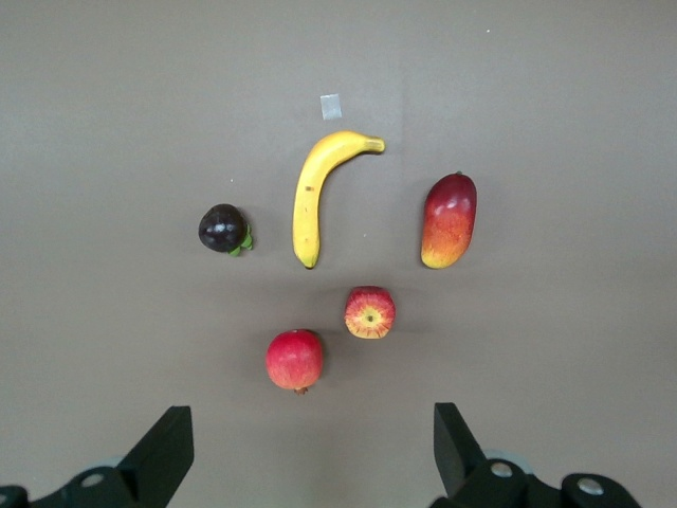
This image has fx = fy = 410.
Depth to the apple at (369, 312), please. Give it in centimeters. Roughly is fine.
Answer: 51
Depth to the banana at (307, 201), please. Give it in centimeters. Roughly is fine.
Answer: 52
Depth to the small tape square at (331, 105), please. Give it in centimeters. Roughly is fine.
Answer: 53
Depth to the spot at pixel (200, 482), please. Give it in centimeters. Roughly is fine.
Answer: 64
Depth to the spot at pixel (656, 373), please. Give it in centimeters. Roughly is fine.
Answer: 57
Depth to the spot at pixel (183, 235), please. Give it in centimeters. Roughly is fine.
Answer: 57
